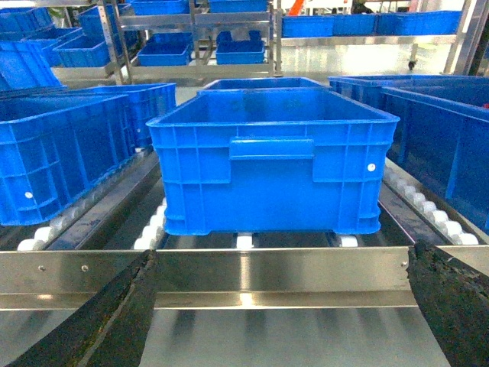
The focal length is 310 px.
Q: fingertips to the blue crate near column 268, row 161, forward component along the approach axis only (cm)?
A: 27.7
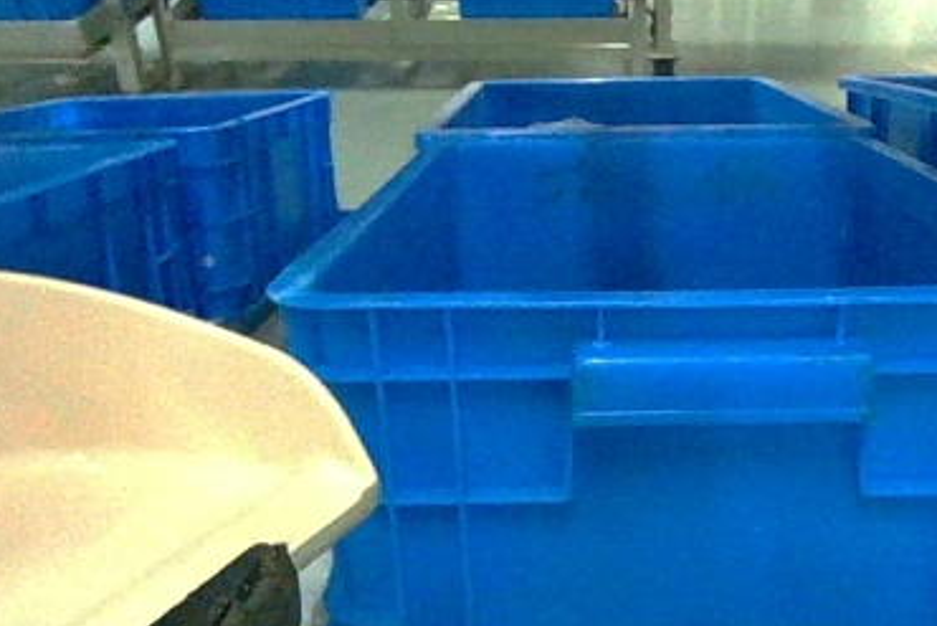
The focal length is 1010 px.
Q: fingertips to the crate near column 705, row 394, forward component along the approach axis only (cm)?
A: 21.7
